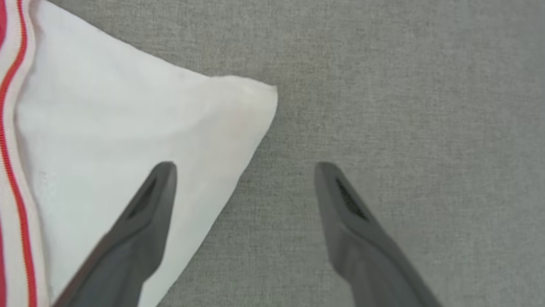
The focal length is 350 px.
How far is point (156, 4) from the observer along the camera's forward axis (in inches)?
6.74

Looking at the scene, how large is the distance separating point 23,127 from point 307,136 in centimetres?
14.0

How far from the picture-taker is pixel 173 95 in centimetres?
16.6

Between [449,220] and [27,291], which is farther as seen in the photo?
[449,220]

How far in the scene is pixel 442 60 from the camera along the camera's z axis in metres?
0.21

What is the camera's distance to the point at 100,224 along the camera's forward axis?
0.16 metres

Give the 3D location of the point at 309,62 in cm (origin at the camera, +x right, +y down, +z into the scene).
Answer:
(2.0, -5.0, 19.1)

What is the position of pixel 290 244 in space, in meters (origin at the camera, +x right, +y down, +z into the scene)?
(0.010, 0.048, 0.183)

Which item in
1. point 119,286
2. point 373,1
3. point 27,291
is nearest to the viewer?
point 119,286

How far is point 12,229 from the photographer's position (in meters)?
0.14

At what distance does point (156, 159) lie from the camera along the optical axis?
0.538ft

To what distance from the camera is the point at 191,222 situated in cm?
16.9

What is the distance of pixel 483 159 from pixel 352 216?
6.67 inches

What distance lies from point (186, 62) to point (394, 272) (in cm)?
14.0

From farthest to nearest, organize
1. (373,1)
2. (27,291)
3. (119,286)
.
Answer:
(373,1), (27,291), (119,286)

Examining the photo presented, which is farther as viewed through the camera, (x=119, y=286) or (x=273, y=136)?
(x=273, y=136)

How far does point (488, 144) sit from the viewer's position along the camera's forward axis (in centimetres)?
22.1

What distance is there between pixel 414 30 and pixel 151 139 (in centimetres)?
16.3

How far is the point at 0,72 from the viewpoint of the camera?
144mm

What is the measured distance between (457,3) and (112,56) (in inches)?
8.05

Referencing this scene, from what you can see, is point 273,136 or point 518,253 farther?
point 518,253

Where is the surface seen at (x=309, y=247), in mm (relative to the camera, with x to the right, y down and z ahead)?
(19, 50, 186)

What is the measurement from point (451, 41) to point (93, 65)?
203 mm
